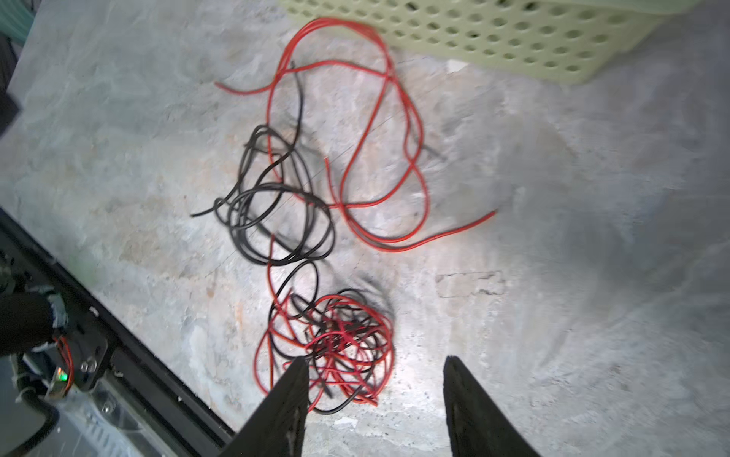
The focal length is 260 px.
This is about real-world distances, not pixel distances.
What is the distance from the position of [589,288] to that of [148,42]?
1.683 ft

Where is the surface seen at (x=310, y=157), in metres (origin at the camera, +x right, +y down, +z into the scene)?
(-0.060, -0.063, 0.253)

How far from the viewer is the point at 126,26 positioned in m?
0.31

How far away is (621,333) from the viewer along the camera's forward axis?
0.19 metres

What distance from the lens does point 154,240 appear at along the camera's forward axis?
0.29 m

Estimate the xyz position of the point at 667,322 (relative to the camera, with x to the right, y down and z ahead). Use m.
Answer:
(0.218, 0.066, 0.187)

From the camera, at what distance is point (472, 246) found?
218 mm

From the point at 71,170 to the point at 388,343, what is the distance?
0.44m

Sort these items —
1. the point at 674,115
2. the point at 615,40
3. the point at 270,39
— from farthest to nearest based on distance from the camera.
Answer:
the point at 270,39 > the point at 674,115 > the point at 615,40

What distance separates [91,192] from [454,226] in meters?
0.43

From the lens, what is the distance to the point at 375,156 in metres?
0.24

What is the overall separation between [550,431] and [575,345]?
0.216ft

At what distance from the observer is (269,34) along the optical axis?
0.882 ft

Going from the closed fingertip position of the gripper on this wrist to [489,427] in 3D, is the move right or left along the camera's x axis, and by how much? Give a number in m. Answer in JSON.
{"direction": "right", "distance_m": 0.029}

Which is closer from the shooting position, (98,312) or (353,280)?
(353,280)

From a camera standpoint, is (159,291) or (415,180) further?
(159,291)

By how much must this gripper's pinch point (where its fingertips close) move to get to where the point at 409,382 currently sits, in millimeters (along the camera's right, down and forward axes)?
(33, 77, 129)

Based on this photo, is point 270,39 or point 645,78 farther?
point 270,39

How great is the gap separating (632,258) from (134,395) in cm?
49.4

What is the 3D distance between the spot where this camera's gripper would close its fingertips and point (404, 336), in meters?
0.14

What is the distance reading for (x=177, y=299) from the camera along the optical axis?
0.919 ft

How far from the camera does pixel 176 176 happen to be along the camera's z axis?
0.29 m

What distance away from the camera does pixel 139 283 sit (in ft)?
0.96

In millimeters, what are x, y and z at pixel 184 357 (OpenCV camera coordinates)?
(-202, 131, 275)

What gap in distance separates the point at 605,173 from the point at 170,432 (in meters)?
0.47

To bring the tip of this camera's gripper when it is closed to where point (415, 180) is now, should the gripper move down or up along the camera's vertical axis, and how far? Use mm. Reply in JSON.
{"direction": "up", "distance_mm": 89}

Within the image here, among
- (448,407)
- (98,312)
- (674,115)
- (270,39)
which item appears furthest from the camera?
(98,312)
